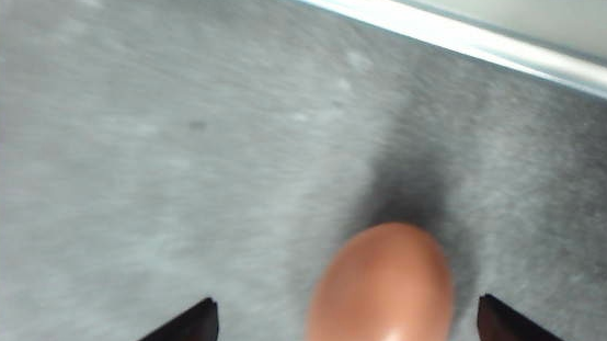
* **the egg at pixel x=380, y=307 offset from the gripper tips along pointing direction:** 0.016 m
